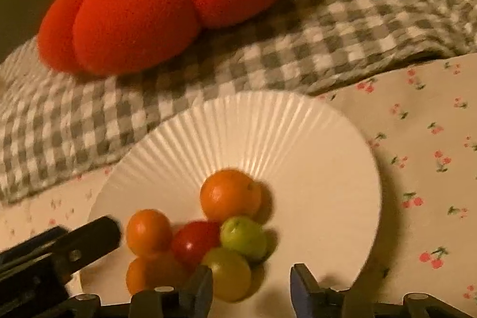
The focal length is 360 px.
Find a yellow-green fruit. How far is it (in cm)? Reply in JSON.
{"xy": [228, 272], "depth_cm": 20.3}
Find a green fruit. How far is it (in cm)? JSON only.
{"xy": [244, 238], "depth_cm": 21.5}
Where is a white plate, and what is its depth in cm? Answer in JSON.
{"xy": [300, 144], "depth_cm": 25.6}
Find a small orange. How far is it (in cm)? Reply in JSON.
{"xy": [149, 233], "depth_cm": 23.1}
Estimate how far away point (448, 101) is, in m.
0.261
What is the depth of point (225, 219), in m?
0.237
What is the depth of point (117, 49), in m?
0.298
